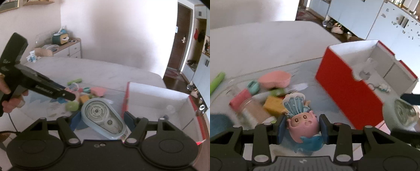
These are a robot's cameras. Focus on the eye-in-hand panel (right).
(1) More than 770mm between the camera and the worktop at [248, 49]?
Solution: No
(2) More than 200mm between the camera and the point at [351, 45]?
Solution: Yes
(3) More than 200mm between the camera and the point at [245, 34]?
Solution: Yes
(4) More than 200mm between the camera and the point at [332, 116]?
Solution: Yes
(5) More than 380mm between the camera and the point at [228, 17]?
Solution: Yes
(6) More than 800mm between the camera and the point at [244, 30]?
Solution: No
